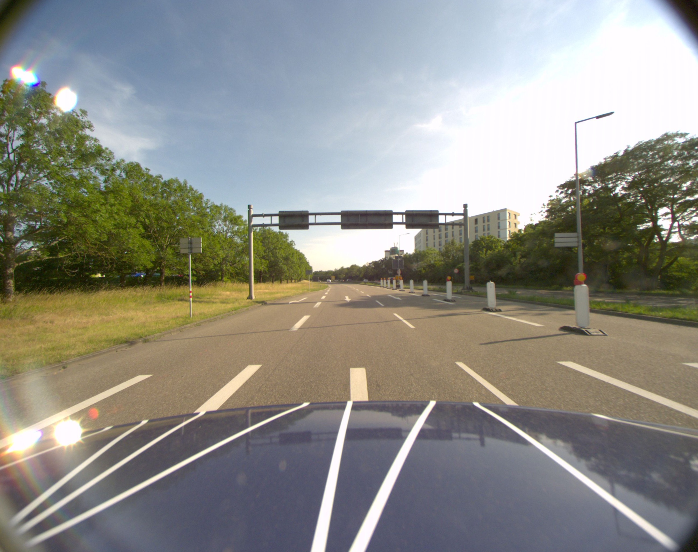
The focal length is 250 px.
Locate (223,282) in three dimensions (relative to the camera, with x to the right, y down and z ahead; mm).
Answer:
(-16186, 419, 31371)

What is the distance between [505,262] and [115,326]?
42439mm

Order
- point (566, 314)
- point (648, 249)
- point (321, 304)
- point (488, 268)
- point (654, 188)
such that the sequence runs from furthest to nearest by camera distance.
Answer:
point (488, 268) > point (648, 249) > point (654, 188) > point (321, 304) > point (566, 314)

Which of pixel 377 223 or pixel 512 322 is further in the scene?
pixel 377 223

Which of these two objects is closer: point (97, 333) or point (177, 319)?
point (97, 333)

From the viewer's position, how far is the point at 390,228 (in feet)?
65.3

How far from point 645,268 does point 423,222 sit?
2100 centimetres

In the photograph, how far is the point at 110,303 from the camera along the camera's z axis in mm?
13176

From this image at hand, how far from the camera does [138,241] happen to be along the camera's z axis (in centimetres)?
1362

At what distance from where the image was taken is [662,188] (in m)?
16.5

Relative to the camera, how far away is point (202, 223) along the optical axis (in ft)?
67.2

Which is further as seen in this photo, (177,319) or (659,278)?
(659,278)

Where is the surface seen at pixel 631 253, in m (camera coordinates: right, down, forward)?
(24.97, -2.26, 21.75)

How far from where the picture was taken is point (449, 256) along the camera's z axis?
164 ft

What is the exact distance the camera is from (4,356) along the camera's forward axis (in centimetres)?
583

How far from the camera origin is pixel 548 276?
30.9 meters

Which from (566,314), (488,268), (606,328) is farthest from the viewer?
(488,268)

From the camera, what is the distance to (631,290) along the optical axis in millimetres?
22065

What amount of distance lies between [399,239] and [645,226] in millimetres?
25672

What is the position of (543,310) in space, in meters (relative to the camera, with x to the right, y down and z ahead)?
(8.35, 1.39, 10.62)

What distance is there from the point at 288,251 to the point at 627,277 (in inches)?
2030

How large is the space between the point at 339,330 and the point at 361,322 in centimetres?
149

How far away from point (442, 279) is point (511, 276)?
16954 millimetres
